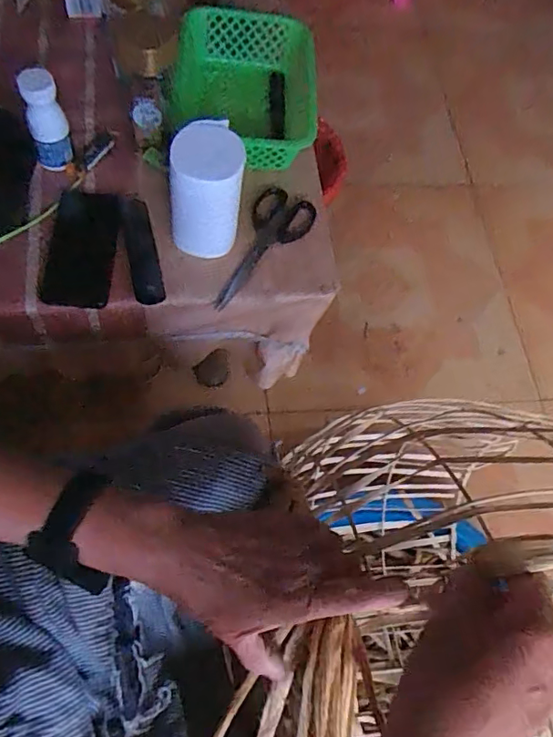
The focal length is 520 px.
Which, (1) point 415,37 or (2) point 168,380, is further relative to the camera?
(1) point 415,37

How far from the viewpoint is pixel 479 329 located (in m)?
1.195

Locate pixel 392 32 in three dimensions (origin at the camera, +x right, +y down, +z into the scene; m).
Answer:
(0.321, -0.947, 1.570)

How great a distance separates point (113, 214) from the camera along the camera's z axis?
0.639m

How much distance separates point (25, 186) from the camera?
625mm

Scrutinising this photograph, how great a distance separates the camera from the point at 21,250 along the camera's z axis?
614mm

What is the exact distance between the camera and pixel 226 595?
35.7 cm

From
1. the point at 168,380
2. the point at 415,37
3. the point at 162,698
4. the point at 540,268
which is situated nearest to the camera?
the point at 162,698

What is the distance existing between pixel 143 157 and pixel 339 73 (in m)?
1.037

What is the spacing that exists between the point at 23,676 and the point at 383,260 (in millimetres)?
1087

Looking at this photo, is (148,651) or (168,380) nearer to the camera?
(148,651)

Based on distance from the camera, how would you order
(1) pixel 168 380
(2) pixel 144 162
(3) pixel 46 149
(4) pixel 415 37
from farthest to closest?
(4) pixel 415 37, (1) pixel 168 380, (2) pixel 144 162, (3) pixel 46 149

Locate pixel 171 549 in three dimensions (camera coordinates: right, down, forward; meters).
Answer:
(-0.075, 0.129, 0.355)

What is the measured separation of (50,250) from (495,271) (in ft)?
3.214

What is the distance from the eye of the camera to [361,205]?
129.3 cm

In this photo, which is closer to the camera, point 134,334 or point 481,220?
point 134,334

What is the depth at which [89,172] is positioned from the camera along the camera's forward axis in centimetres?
68.1

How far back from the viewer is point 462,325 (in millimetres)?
1201

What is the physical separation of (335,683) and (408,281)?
995 mm

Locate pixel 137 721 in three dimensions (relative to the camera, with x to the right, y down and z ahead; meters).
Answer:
(-0.130, 0.330, 0.454)

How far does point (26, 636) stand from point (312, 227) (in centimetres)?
56.6

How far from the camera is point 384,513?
0.867m

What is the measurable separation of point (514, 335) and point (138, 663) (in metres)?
1.030
